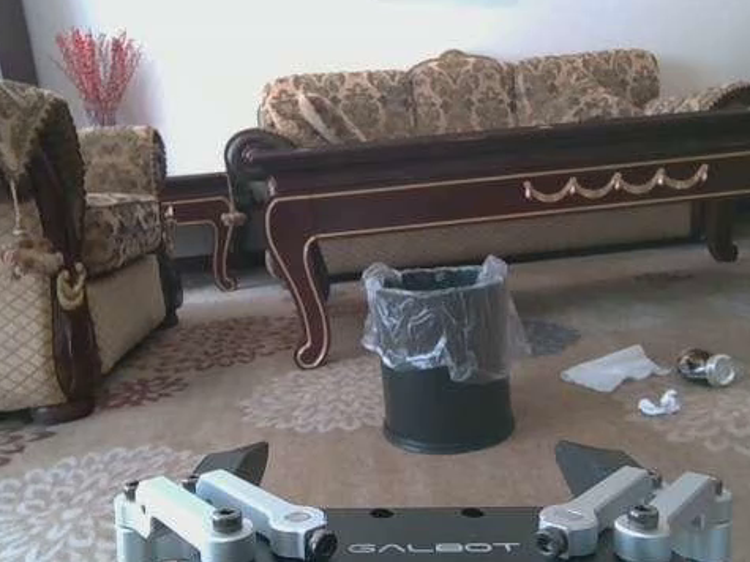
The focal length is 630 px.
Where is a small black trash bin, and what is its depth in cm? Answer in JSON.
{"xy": [444, 327], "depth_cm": 94.4}
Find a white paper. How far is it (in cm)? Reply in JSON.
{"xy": [602, 374], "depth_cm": 123.4}
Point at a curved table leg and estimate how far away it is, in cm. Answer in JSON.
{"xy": [723, 251], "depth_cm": 230.8}
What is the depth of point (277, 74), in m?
3.335
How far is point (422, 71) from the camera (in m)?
3.176
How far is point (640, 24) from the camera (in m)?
3.445
